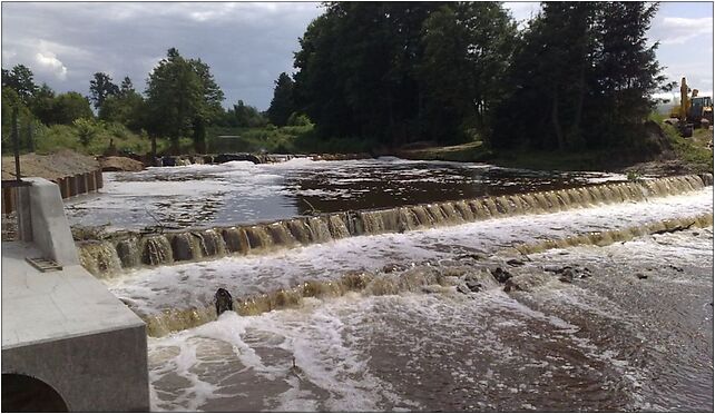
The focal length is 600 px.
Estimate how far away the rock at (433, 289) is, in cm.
956.2
